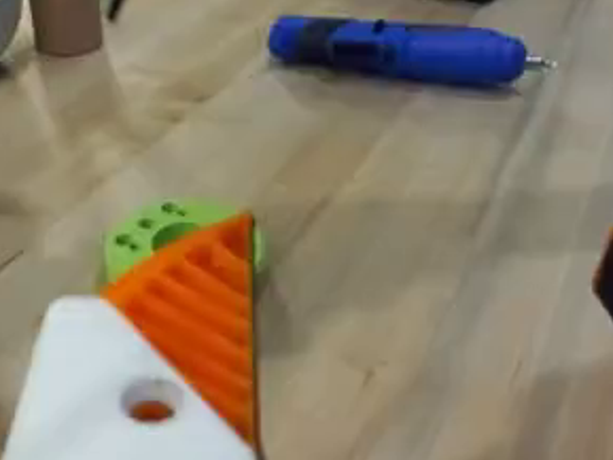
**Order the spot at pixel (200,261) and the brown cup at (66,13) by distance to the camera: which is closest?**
spot at pixel (200,261)

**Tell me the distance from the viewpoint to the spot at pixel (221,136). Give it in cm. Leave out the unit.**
55

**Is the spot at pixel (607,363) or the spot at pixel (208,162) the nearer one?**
spot at pixel (607,363)

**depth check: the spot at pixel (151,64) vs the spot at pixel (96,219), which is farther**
spot at pixel (151,64)

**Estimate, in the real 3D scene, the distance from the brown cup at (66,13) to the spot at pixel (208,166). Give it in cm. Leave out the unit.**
21

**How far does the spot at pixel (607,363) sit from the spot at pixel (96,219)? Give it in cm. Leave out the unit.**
30

